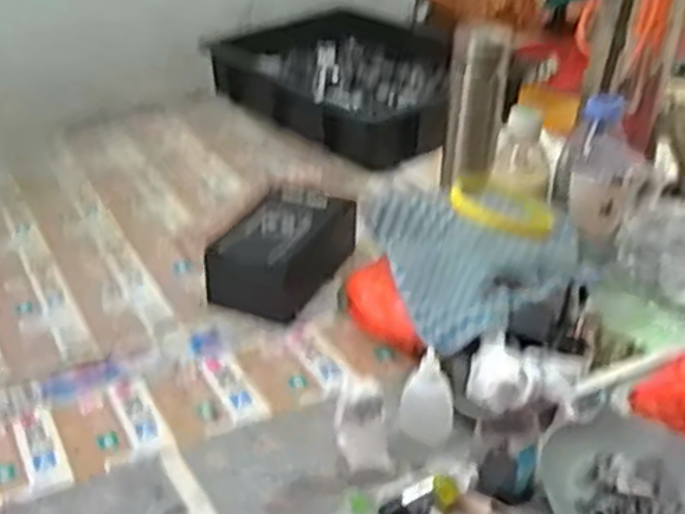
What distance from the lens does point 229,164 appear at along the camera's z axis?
4.168ft

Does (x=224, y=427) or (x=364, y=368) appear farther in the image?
(x=364, y=368)

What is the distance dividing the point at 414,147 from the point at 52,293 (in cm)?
55.8

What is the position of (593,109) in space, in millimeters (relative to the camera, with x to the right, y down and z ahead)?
(250, -149, 934)

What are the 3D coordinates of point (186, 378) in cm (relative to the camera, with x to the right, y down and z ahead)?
(-15.7, 12.3, 83.1)

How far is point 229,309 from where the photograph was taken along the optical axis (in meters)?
0.934

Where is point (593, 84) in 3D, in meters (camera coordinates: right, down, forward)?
(0.274, -0.192, 1.027)

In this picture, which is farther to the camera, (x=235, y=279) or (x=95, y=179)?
(x=95, y=179)

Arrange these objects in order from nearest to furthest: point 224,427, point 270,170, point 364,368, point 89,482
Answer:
point 89,482 → point 224,427 → point 364,368 → point 270,170

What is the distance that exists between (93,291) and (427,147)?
1.722ft

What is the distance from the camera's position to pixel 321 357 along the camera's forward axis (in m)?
0.872

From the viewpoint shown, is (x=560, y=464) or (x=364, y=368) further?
(x=364, y=368)

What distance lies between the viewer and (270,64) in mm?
1517

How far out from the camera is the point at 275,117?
4.534 ft

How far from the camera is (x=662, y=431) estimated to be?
73.5cm

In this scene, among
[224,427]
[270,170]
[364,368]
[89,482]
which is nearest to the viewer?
[89,482]

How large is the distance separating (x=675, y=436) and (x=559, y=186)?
1.024 ft

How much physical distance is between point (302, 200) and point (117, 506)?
1.532ft

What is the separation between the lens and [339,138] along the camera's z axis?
1.281 m

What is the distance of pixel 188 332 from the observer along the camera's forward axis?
89.7 cm

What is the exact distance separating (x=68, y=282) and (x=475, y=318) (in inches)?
19.44

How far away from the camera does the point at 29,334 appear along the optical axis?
2.936ft

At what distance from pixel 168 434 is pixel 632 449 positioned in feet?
1.290
